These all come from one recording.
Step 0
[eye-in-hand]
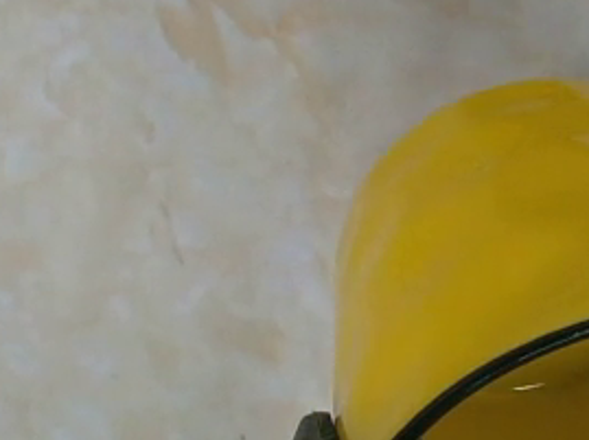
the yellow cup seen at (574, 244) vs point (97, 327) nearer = yellow cup seen at (574, 244)
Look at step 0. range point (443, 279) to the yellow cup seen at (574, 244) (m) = 0.019
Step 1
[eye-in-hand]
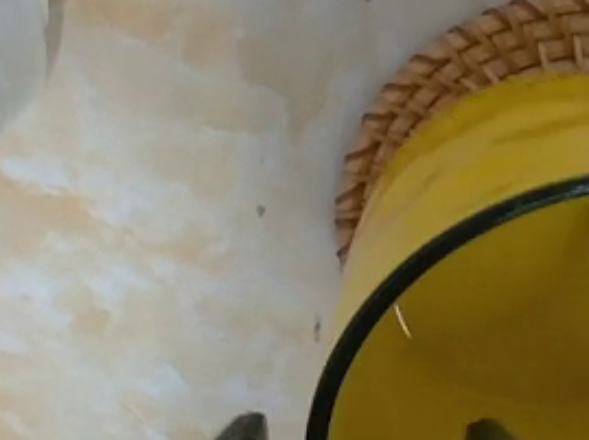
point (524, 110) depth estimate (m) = 0.152
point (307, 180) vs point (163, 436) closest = point (307, 180)
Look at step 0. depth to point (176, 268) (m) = 0.275
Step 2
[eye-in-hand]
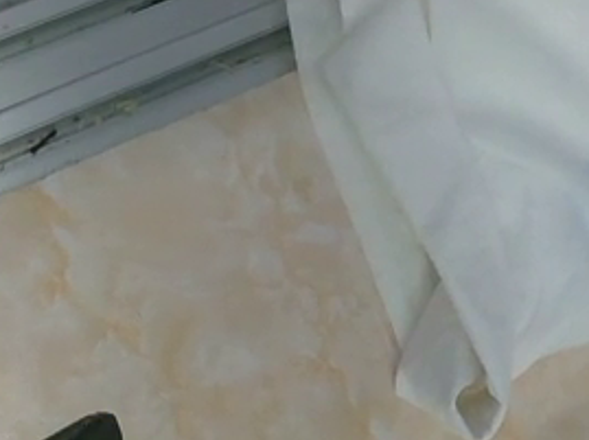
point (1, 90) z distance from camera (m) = 0.304
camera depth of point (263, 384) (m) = 0.303
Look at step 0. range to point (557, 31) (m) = 0.227
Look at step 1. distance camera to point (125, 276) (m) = 0.219
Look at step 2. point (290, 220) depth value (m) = 0.310
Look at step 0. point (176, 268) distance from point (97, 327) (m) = 0.037
